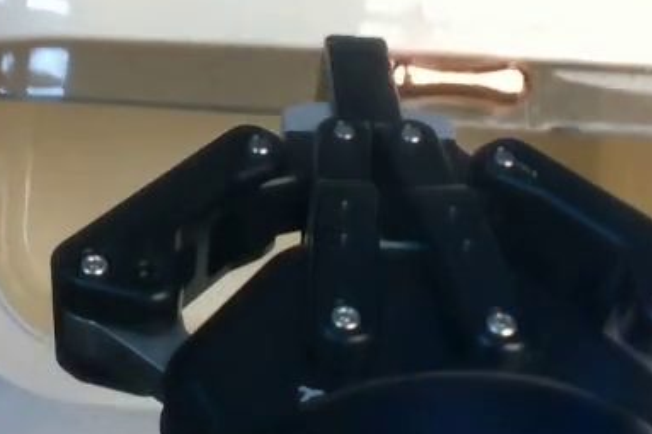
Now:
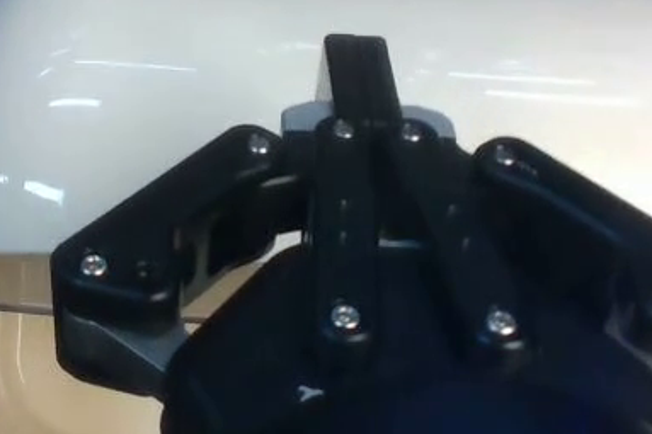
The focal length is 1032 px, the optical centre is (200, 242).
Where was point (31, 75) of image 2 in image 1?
out of view
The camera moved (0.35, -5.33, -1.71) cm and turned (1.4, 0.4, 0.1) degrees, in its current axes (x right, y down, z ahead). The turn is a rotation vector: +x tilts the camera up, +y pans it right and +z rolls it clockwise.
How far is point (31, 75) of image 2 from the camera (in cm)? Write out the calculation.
Match in image 1: out of view, so can't triangulate
Depth ≈ 34.3 cm
